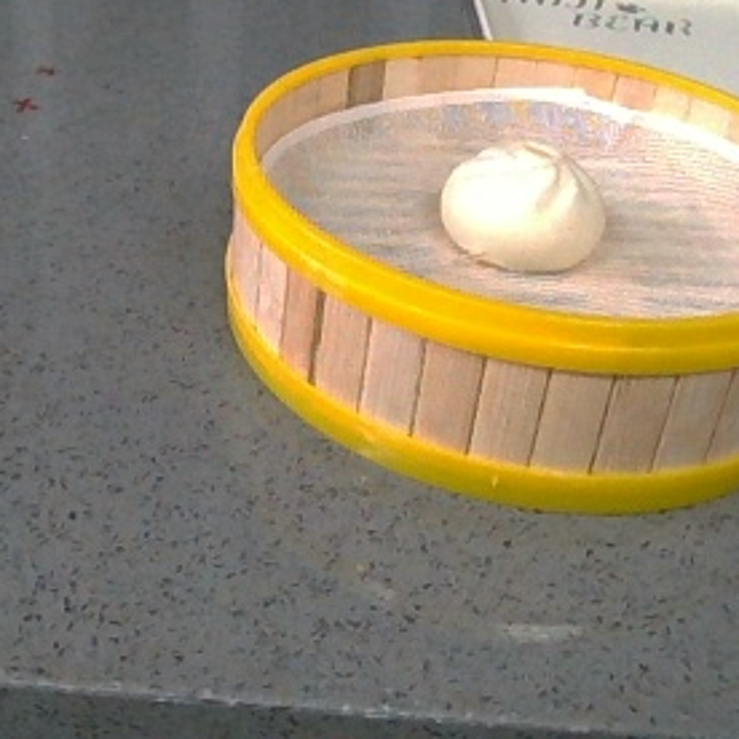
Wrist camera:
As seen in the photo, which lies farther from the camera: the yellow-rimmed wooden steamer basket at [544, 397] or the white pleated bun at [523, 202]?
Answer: white pleated bun
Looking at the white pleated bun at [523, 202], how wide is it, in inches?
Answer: 2.2
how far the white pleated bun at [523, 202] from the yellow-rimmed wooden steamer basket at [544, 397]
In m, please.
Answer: 0.092
